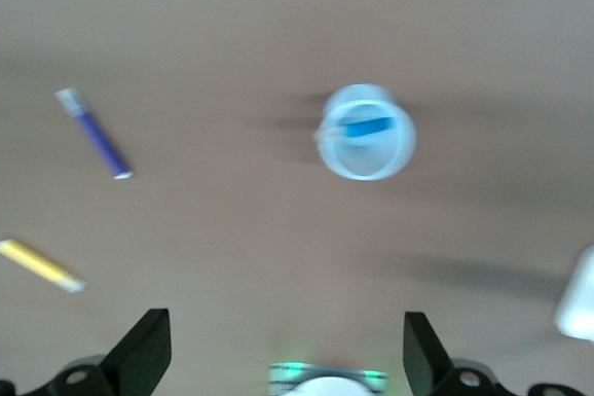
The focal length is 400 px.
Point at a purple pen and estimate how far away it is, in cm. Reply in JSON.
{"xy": [97, 140], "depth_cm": 52.2}
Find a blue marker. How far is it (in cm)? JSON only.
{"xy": [366, 128], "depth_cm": 48.2}
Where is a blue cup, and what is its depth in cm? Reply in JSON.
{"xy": [391, 159], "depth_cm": 44.5}
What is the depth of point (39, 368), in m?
0.715
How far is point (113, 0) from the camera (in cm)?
46.1
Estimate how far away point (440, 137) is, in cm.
51.4
